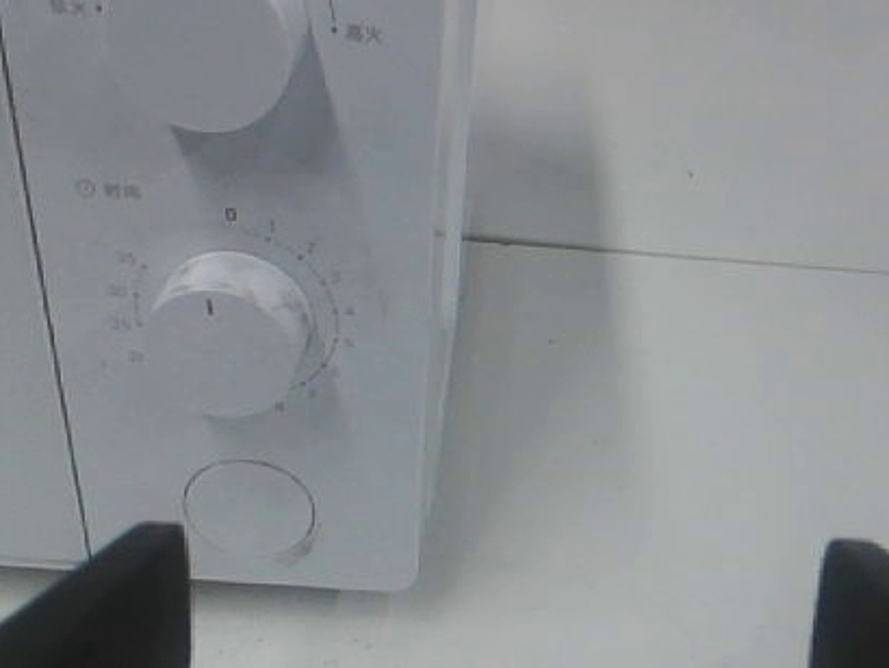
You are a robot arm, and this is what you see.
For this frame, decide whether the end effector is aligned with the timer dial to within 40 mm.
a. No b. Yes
a
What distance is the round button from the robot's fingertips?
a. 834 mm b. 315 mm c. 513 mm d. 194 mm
d
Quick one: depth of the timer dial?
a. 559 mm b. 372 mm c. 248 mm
c
